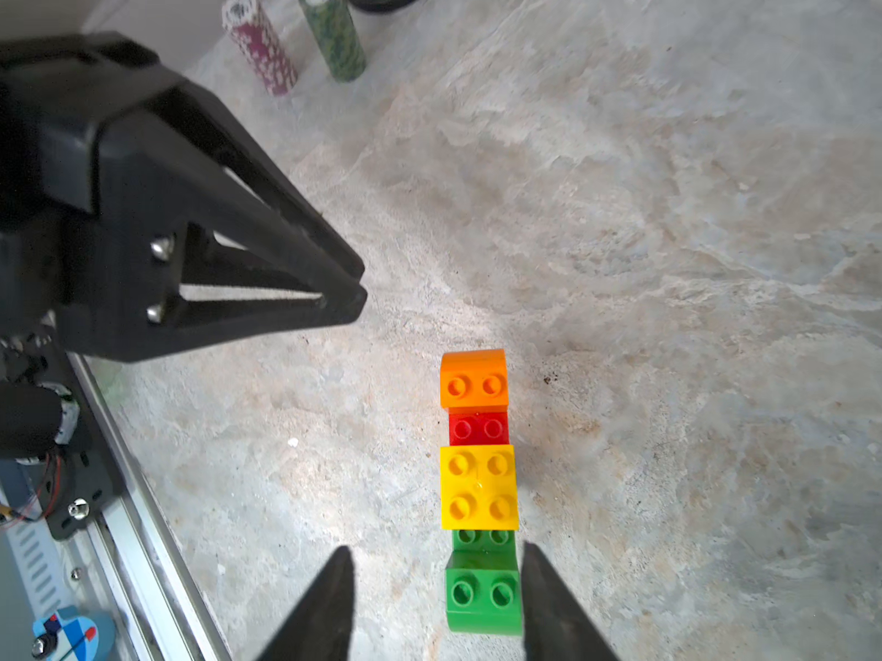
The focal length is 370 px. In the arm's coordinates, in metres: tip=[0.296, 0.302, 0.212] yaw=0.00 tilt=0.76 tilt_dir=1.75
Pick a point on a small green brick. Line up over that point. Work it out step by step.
Small green brick: pixel (484, 593)
Where the gripper would land: (456, 526)
Error right in the picture ≈ 0.011 m
Error up in the picture ≈ -0.025 m
Picture right, in the arm's axes = (cos(yaw), sin(yaw)) = (cos(0.00), sin(0.00)) = (1.000, 0.000)
Picture up, in the arm's axes = (-sin(yaw), cos(yaw)) = (0.000, 1.000)
Move = error right × picture right + error up × picture up = 0.011 × (1.000, 0.000) + (-0.025) × (0.000, 1.000) = (0.011, -0.025) m
New position = tip + move = (0.296, 0.302) + (0.011, -0.025) = (0.307, 0.277) m
Length of the move = √(0.011² + (-0.025)²) = 0.027 m
Lined up to begin with (within 0.02 m)? 0.027 ≥ 0.02, so no
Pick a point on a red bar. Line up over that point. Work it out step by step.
Red bar: pixel (478, 428)
Where the gripper would land: (456, 526)
Error right in the picture ≈ 0.010 m
Error up in the picture ≈ 0.037 m
Picture right, in the arm's axes = (cos(yaw), sin(yaw)) = (cos(0.00), sin(0.00)) = (1.000, 0.000)
Picture up, in the arm's axes = (-sin(yaw), cos(yaw)) = (0.000, 1.000)
Move = error right × picture right + error up × picture up = 0.010 × (1.000, 0.000) + 0.037 × (0.000, 1.000) = (0.010, 0.037) m
New position = tip + move = (0.296, 0.302) + (0.010, 0.037) = (0.306, 0.339) m
Length of the move = √(0.010² + 0.037²) = 0.038 m
Lined up to begin with (within 0.02 m)? 0.038 ≥ 0.02, so no
